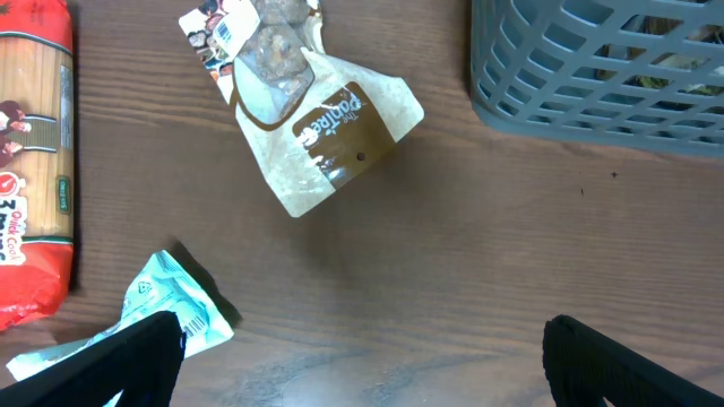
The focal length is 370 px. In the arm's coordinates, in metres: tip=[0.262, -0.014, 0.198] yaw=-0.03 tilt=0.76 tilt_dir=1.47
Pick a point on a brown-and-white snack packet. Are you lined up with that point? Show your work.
Brown-and-white snack packet: pixel (328, 113)
Spot straight below the gripper: (346, 323)
Offset right in the image ≈ -0.020 m
Offset up in the image ≈ 0.166 m
Image right, in the arm's axes = (cos(yaw), sin(yaw)) = (cos(-0.03), sin(-0.03)) = (1.000, -0.030)
Image up, in the arm's axes = (-sin(yaw), cos(yaw)) = (0.030, 1.000)
Move = offset right × image right + offset up × image up = -0.020 × (1.000, -0.030) + 0.166 × (0.030, 1.000) = (-0.015, 0.167) m
Target = tip + move = (0.262, -0.014) + (-0.015, 0.167) = (0.247, 0.153) m
Distance to move = √((-0.015)² + 0.167²) = 0.168 m
Lined up (within 0.02 m)? 0.168 ≥ 0.02, so no
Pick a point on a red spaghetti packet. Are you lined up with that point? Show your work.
Red spaghetti packet: pixel (36, 28)
Spot straight below the gripper: (346, 323)
Offset right in the image ≈ -0.277 m
Offset up in the image ≈ 0.244 m
Image right, in the arm's axes = (cos(yaw), sin(yaw)) = (cos(-0.03), sin(-0.03)) = (1.000, -0.030)
Image up, in the arm's axes = (-sin(yaw), cos(yaw)) = (0.030, 1.000)
Move = offset right × image right + offset up × image up = -0.277 × (1.000, -0.030) + 0.244 × (0.030, 1.000) = (-0.270, 0.252) m
Target = tip + move = (0.262, -0.014) + (-0.270, 0.252) = (-0.008, 0.238) m
Distance to move = √((-0.270)² + 0.252²) = 0.369 m
Lined up (within 0.02 m)? 0.369 ≥ 0.02, so no
